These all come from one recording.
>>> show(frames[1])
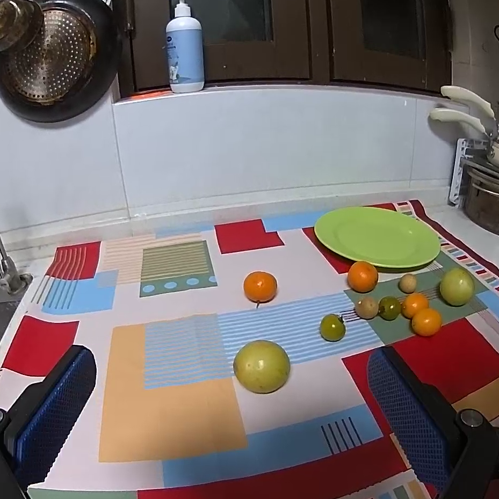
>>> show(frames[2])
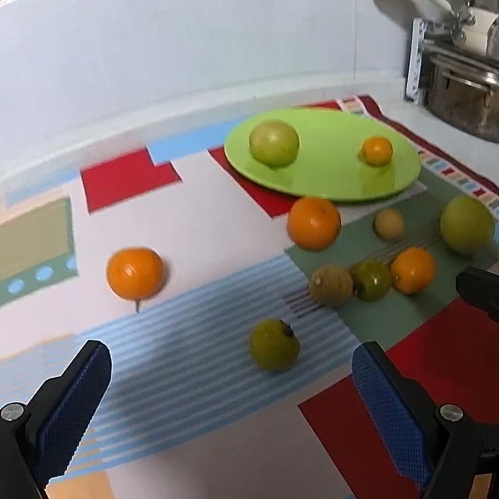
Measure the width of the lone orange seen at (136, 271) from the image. About 0.043 m, judging by the image.
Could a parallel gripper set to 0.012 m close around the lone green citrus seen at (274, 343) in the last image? nope
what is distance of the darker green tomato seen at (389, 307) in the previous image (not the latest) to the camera About 0.349 m.
